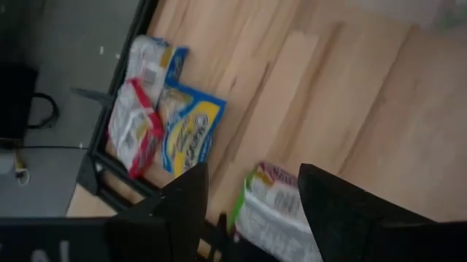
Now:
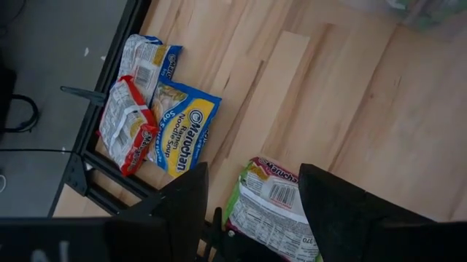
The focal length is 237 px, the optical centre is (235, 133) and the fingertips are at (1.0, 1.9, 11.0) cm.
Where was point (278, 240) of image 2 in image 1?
[283, 248]
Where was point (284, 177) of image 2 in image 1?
[289, 183]
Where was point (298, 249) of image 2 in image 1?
[302, 258]
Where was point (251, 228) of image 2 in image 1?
[255, 234]
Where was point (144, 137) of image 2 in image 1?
[150, 141]
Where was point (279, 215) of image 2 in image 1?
[284, 222]
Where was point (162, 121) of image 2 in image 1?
[168, 124]
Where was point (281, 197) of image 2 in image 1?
[286, 204]
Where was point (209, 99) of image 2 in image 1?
[215, 102]
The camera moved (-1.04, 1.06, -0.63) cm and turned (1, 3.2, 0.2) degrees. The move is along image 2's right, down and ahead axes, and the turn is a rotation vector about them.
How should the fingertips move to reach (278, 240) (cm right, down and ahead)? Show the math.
Same point in image 1: (283, 248)
Lens distortion: small
Corrected for the turn = (283, 248) rotated by (-1, -3.2, -0.2) degrees = (270, 252)
Shift in y = 252 − 240 = 12 px
Pixels from centre = 252 − 133 = 119 px
Depth = (focal length × move down − pixels from centre × move ahead) ÷ shift = (237 × 1.06 − 119 × (-0.63)) ÷ 12 = (251.22 − (-74.97)) ÷ 12 = 326.19 ÷ 12 = 27.2 cm
Right of the camera = (x − centre x) × depth ÷ focal length = (278 − 235) × 27.2 ÷ 237 = 4.9 cm
Down from the camera = (y − centre y) × depth ÷ focal length = (240 − 133) × 27.2 ÷ 237 = 12.3 cm
Offset = (right, down, depth) − fingertips = (4.9, 12.3, 27.2) − (1.0, 1.9, 11.0) = (3.9, 10.4, 16.2) cm
Between the fingers? no
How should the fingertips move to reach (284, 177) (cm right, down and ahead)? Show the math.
Same point in image 1: (289, 183)
Lens distortion: small, but the parallax is too slight for a reliable depth
Depth ≈ 29.4 cm
Right of the camera = (x − centre x) × depth ÷ focal length = (284 − 235) × 29.4 ÷ 237 = 6.1 cm
Down from the camera = (y − centre y) × depth ÷ focal length = (177 − 133) × 29.4 ÷ 237 = 5.5 cm
Offset = (right, down, depth) − fingertips = (6.1, 5.5, 29.4) − (1.0, 1.9, 11.0) = (5.1, 3.6, 18.4) cm
Between the fingers? no
